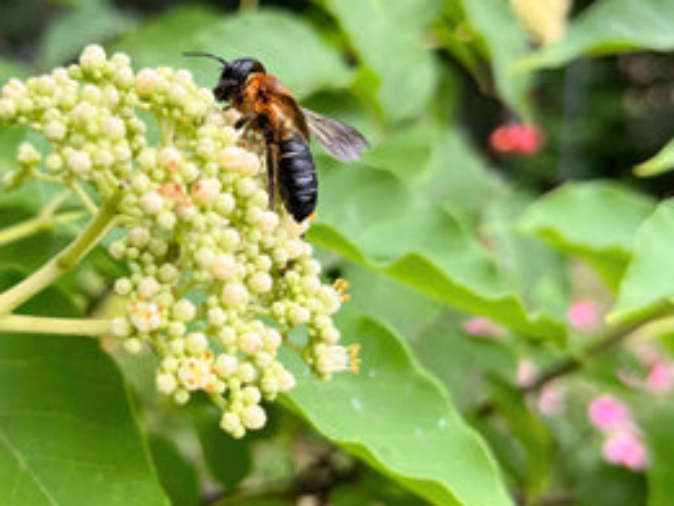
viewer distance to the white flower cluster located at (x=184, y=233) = 22.1 cm
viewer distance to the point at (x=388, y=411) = 24.2 cm
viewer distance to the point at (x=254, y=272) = 22.5 cm
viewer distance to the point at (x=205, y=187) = 21.5 cm
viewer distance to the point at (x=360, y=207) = 27.7 cm
